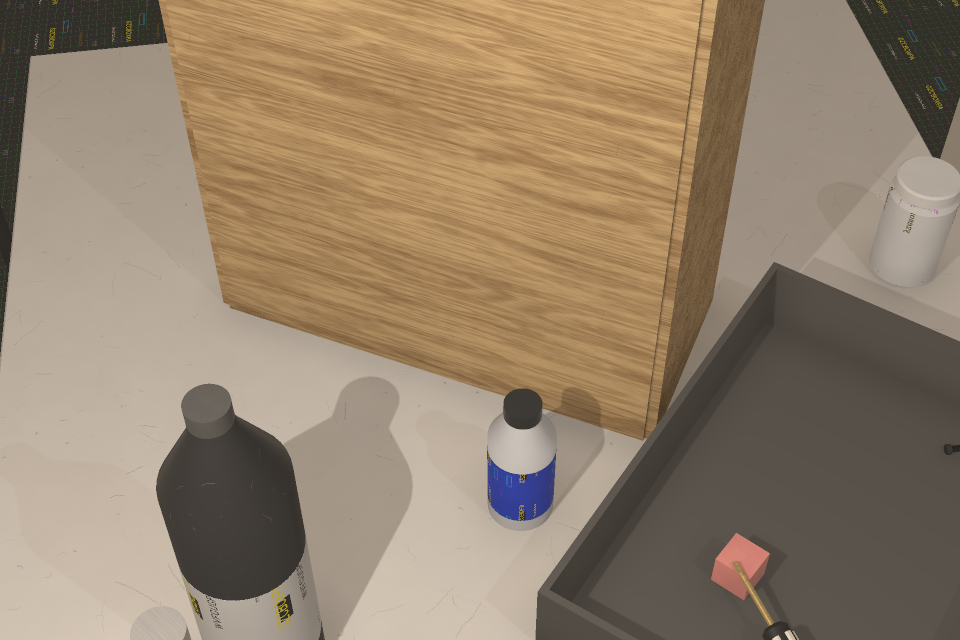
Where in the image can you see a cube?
(747,561)

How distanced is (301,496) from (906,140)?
745mm

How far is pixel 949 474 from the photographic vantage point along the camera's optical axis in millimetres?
1171

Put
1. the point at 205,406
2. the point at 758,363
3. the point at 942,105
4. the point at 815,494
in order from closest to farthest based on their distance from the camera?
1. the point at 205,406
2. the point at 815,494
3. the point at 758,363
4. the point at 942,105

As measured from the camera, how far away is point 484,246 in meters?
1.103

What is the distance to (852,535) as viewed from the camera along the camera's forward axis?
1132mm

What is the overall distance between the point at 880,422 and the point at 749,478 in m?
0.135

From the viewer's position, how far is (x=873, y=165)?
1.432 m

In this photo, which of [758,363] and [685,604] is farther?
[758,363]

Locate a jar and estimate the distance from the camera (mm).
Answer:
(916,221), 1249 mm

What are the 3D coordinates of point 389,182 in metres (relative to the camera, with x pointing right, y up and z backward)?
(-0.071, 0.108, -1.094)

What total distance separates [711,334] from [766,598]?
0.278m

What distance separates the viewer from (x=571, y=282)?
3.584ft

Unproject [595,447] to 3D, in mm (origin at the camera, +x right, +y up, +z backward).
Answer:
(99, -110, -1196)

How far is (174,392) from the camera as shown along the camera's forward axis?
48.80 inches

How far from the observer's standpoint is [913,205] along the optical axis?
1245mm

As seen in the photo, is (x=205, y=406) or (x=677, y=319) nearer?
(x=205, y=406)

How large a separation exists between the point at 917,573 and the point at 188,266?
0.719m

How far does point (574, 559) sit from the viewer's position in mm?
1045
